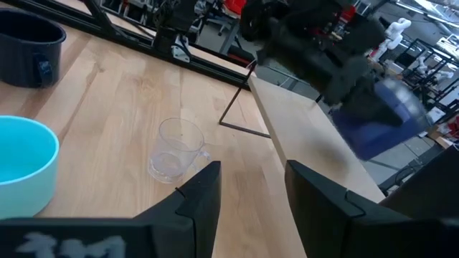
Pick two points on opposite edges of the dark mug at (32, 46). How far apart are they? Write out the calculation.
Real size ≈ 12.3 cm
Endpoints: (32, 14), (32, 87)
Size in pixels = 87 - 14 = 73 px
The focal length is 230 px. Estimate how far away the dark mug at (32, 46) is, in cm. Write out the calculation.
Distance = focal length * real size / size in pixels = 230 * 12.3 / 73 = 38.8 cm
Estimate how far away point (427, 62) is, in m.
3.686
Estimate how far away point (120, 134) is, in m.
0.405
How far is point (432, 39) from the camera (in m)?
3.563
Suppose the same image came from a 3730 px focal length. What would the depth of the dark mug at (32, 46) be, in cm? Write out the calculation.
Distance = focal length * real size / size in pixels = 3730 * 12.3 / 73 = 628.5 cm
